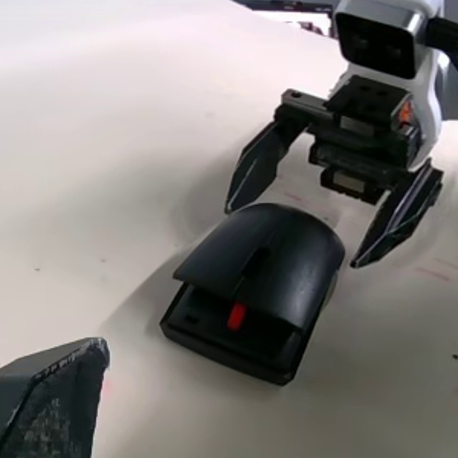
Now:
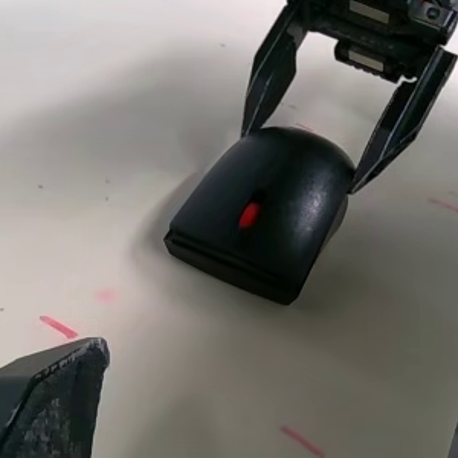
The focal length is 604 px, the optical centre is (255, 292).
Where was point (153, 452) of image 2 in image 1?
out of view
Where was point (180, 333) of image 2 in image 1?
[177, 420]
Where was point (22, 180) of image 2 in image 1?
[15, 264]
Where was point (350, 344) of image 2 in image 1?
[345, 423]
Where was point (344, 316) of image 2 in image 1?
[338, 394]
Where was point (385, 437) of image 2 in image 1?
out of view
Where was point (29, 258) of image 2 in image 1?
[24, 347]
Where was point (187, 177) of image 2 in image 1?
[177, 254]
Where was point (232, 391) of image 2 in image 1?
out of view
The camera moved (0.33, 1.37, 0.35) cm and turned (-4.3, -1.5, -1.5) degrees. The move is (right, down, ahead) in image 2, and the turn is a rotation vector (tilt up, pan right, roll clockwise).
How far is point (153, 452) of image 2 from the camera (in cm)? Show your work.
Same point in image 1: out of view, so can't triangulate
Depth by eye ≈ 17.0 cm
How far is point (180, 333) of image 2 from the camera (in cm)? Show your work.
Same point in image 1: (177, 420)
Lens distortion: small
With the camera's turn undone = (177, 420) rotated by (4.3, 1.5, 1.5) degrees = (191, 371)
Shift in y = 371 - 333 = 38 px
Pixels from centre = 371 - 292 = 79 px
Depth = (focal length * move down - pixels from centre * move ahead) / shift = (604 * 1.37 - 79 * 0.35) / 38 = (827.48 - 27.65) / 38 = 799.83 / 38 = 21.0 cm
